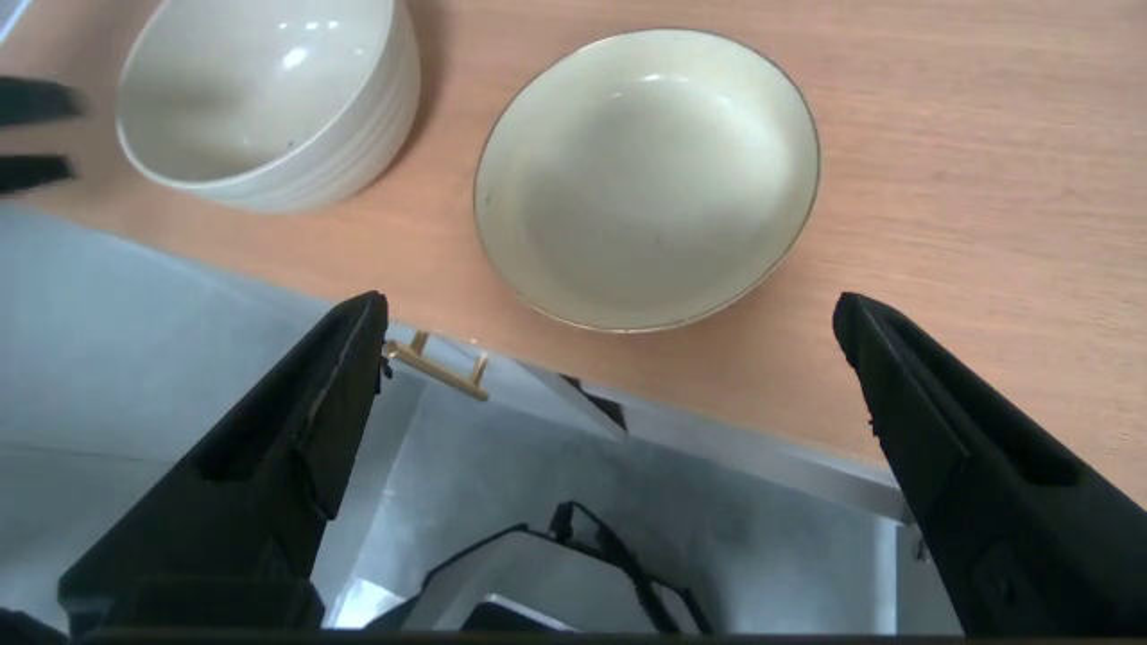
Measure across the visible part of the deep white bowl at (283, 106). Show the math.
Real size ≈ 13.8 cm
Edge pixels: (115, 106), (418, 106)
Apparent size = 418 - 115 = 303 px
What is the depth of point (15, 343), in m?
0.49
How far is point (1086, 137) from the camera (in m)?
0.23
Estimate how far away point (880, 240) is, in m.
0.24
